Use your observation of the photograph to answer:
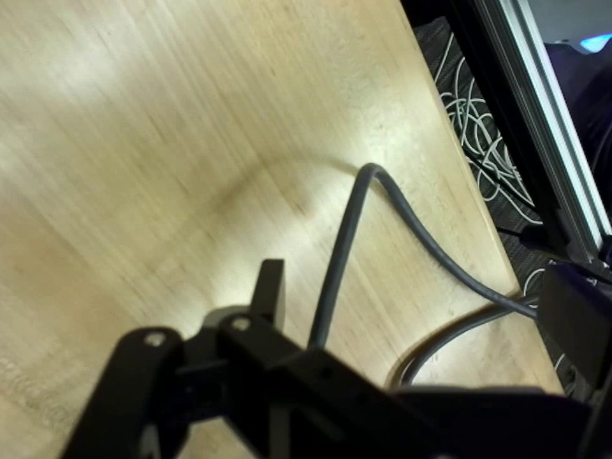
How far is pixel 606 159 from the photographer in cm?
42.4

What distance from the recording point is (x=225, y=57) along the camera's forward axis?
19.7cm

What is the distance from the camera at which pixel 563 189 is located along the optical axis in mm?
426

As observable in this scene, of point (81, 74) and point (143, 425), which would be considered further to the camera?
point (81, 74)

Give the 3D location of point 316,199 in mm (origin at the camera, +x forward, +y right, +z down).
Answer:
(226, 5, -15)

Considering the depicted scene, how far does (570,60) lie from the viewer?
410 millimetres

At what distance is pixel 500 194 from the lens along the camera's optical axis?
1.541 meters

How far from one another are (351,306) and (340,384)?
0.161 metres

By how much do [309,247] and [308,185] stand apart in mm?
30

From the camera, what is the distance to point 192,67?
194 mm

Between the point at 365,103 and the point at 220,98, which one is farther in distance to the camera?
the point at 365,103

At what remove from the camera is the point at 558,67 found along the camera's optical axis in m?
0.407

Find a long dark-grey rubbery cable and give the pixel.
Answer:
[340,258]

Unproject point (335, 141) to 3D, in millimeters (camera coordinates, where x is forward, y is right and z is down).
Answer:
(223, 14, -42)

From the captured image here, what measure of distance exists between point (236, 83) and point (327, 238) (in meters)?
0.084

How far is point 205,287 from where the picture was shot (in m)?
0.213

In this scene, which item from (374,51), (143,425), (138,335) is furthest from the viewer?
(374,51)

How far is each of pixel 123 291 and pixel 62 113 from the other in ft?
0.242
